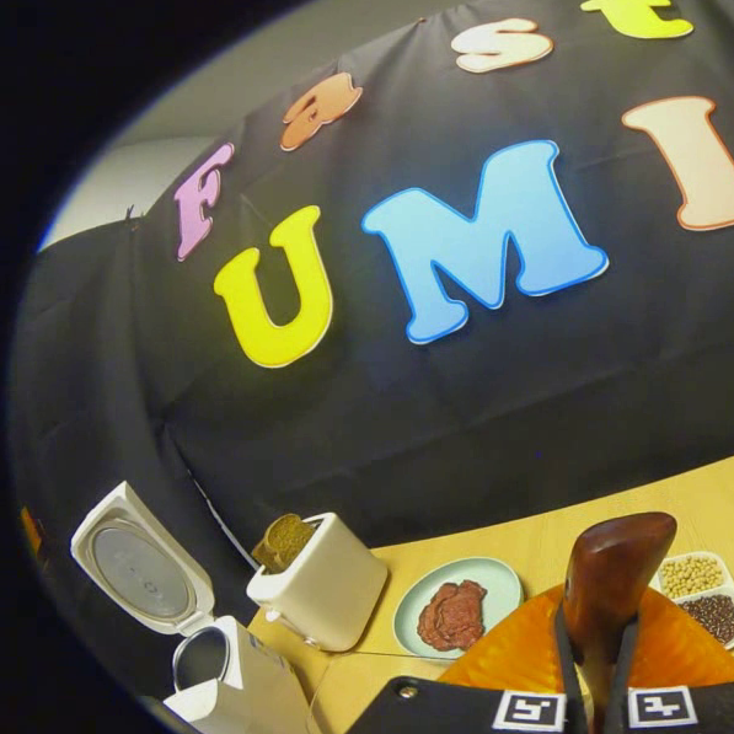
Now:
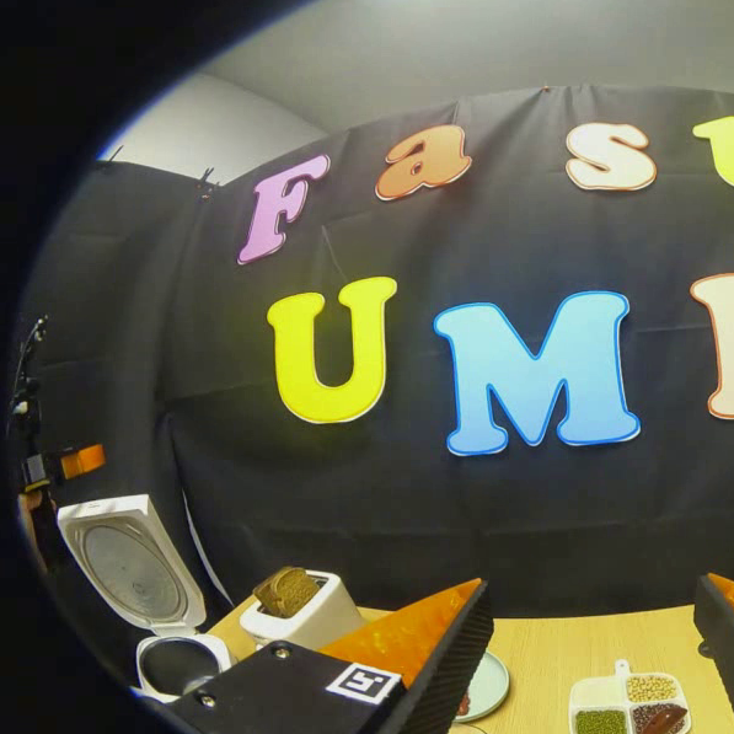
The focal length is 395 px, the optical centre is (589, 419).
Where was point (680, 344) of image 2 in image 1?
[626, 171]
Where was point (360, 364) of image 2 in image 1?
[306, 291]
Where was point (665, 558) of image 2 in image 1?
[685, 411]
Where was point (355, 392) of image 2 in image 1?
[309, 320]
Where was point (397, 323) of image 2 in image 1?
[330, 242]
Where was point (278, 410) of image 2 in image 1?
[247, 369]
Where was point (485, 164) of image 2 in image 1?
[376, 88]
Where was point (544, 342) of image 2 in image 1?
[476, 203]
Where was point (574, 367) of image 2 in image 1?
[516, 216]
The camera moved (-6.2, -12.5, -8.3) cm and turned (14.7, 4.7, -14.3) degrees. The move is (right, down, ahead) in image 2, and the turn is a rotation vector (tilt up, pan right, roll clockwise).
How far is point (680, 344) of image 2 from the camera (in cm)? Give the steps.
In image 1: (626, 171)
Lens distortion: too large to triangulate
Estimated depth ~ 68.6 cm
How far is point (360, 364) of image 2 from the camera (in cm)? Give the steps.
In image 1: (306, 291)
Lens distortion: too large to triangulate
Estimated depth ~ 65.6 cm
